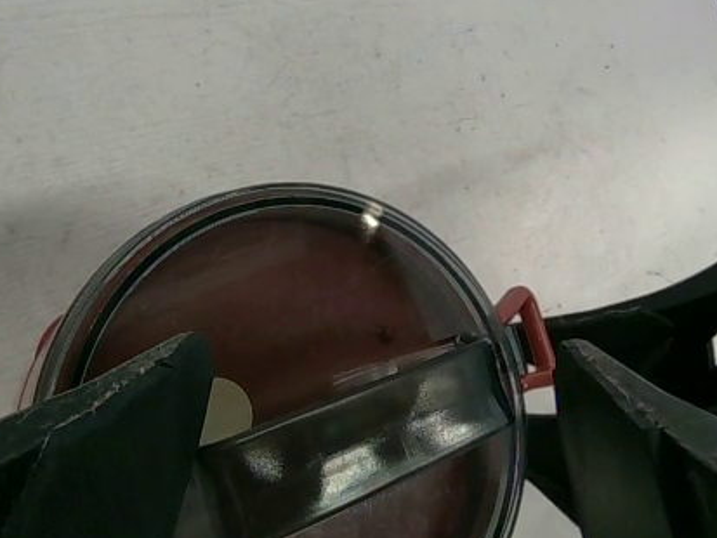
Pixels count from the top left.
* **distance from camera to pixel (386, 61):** 41 cm
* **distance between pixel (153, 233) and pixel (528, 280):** 30 cm
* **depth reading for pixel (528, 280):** 43 cm
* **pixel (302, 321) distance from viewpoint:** 20 cm
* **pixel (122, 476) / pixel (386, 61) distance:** 35 cm
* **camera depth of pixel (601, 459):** 11 cm
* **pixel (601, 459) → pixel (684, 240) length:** 46 cm
